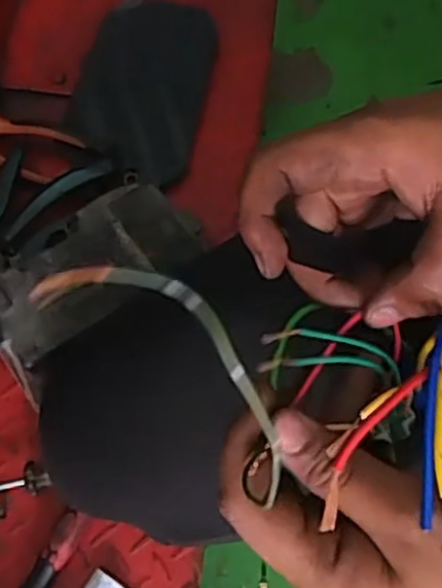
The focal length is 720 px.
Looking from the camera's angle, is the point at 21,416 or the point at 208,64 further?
the point at 208,64

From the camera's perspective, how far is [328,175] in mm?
277

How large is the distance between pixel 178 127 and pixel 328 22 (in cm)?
33.2

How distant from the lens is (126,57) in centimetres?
66.2

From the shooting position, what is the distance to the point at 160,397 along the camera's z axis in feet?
1.49

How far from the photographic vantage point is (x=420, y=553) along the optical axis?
9.81 inches

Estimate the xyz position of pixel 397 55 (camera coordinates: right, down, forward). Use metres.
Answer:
(0.212, -0.287, 0.846)

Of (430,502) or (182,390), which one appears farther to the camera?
(182,390)

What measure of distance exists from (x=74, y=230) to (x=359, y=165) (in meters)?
0.32

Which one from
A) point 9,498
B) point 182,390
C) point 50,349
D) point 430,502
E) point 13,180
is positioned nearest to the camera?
point 430,502

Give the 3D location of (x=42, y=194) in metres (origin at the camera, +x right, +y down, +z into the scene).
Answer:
(-0.156, -0.087, 0.622)

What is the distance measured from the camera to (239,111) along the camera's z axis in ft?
2.15

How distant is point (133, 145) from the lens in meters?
0.65

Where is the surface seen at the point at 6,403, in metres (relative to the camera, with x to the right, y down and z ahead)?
(-0.180, 0.092, 0.605)

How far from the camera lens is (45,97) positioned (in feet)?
2.27

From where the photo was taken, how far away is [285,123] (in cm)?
80.1

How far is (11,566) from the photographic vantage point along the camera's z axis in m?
0.57

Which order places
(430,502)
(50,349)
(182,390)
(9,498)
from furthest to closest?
(9,498), (50,349), (182,390), (430,502)

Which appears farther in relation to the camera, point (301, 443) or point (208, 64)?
point (208, 64)

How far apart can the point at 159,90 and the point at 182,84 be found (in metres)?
0.02

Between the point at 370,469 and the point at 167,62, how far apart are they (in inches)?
19.95

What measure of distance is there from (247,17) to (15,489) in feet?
1.59

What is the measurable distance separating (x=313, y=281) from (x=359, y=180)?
0.05m
